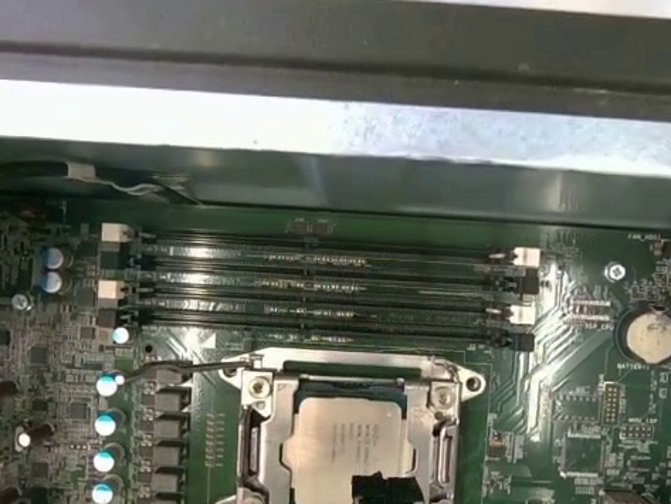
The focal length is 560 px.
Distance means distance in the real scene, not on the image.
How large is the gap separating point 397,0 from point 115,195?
175mm

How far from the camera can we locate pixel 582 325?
217mm

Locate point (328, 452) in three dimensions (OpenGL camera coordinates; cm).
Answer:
(-0.3, -7.6, -21.0)

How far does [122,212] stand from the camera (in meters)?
0.22

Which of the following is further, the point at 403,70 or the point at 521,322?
the point at 521,322

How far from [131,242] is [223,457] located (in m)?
0.09

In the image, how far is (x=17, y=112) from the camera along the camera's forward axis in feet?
0.23

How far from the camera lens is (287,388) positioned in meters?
0.21

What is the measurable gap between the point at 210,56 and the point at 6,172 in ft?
0.41

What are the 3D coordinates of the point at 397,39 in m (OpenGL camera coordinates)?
(0.007, 0.025, -0.068)

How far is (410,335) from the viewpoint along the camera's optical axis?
0.712 ft

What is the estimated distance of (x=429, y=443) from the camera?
210 millimetres

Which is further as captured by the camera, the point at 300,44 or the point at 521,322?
the point at 521,322

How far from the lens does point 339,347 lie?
21.8 centimetres

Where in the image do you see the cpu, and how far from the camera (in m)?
(345, 440), 0.210 m

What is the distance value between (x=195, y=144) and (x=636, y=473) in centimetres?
22.4

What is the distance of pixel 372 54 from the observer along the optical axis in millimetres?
68
